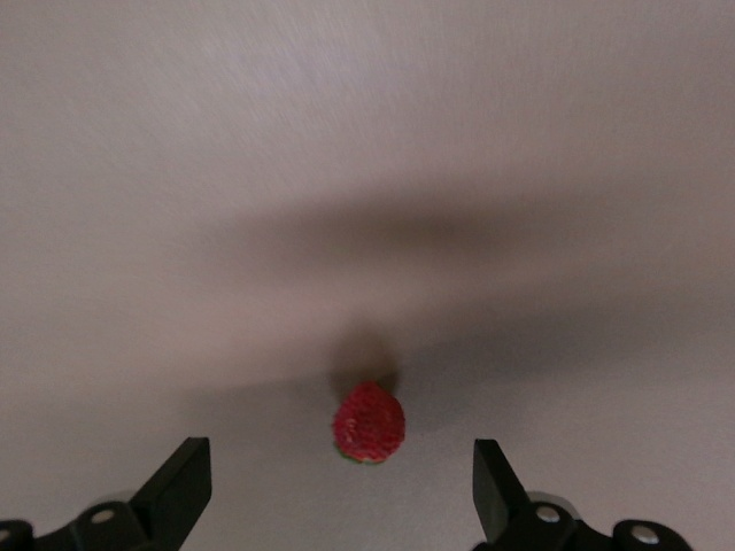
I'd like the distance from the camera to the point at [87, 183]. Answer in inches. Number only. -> 6.9
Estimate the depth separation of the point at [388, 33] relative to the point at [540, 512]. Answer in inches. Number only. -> 2.2
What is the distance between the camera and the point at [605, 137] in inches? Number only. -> 6.8
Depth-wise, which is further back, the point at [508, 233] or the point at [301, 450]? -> point at [301, 450]
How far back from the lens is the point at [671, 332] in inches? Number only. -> 7.8
